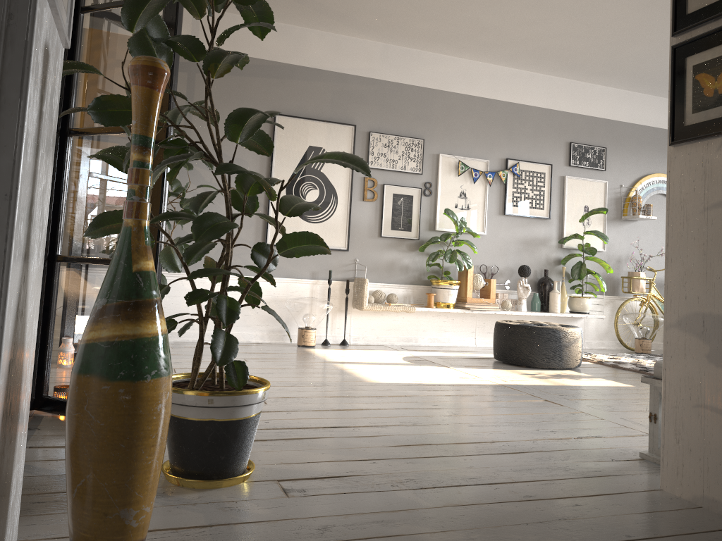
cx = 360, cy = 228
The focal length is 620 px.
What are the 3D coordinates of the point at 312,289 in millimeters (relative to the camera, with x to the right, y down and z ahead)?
(-455, 578, 5880)

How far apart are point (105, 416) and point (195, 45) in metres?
1.15

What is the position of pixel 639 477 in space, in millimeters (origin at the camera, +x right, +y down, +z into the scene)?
(992, 892, 2225)

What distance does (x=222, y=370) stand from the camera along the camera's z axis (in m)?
2.00

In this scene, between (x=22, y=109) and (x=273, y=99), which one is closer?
(x=22, y=109)

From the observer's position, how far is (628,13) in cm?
527

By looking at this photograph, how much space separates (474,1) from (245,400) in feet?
14.1

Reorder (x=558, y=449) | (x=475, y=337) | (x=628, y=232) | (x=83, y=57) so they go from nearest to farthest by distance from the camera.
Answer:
(x=558, y=449)
(x=83, y=57)
(x=475, y=337)
(x=628, y=232)

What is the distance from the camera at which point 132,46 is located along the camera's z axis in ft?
5.98

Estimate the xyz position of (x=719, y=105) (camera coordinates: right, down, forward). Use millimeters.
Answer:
(1154, -395, 2008)

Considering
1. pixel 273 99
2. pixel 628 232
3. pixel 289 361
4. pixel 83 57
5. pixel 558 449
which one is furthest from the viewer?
pixel 628 232

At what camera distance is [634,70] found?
6629mm

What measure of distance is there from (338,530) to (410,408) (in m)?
1.61

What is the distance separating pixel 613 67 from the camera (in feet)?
21.6

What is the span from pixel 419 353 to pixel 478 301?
3.31 ft

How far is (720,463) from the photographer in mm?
1917

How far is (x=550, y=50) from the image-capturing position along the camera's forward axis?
620 centimetres

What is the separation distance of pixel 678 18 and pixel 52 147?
2.06m

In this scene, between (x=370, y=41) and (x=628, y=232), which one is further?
(x=628, y=232)

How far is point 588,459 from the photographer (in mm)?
2429

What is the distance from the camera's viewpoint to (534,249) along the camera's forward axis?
6.75 metres

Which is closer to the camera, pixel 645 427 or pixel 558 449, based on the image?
pixel 558 449

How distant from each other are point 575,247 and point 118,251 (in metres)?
6.27
